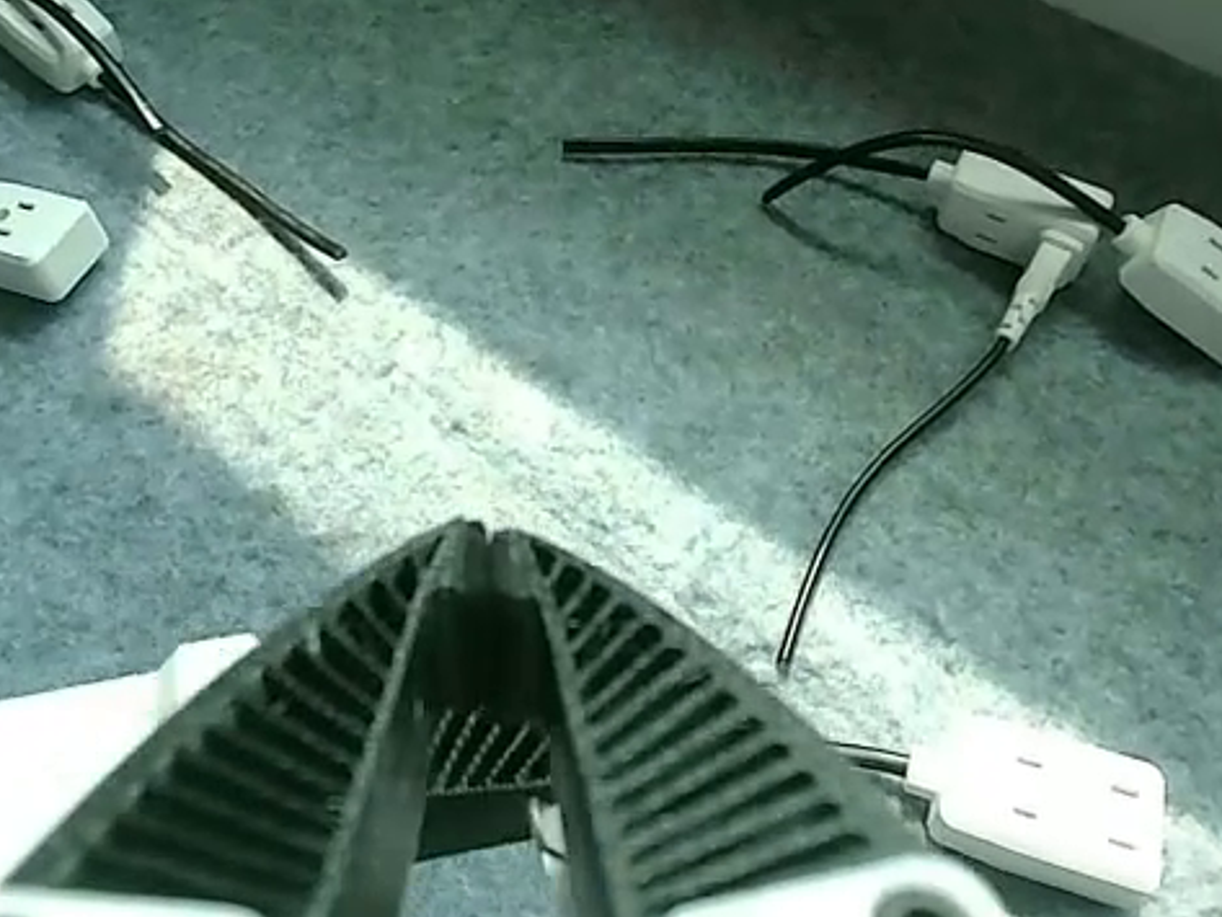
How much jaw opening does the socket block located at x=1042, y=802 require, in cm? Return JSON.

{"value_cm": 3.4}

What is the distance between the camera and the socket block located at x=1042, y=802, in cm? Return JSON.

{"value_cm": 28.0}

